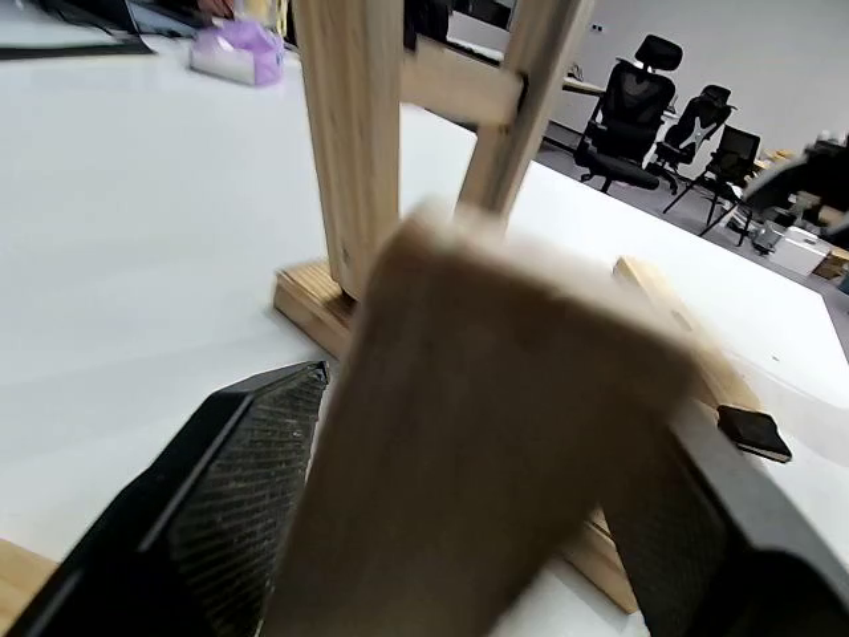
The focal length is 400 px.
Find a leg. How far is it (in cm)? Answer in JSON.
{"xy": [354, 36], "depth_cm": 12.8}
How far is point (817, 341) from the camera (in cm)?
44.2
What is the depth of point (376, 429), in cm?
7.2
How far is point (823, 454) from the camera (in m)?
0.292
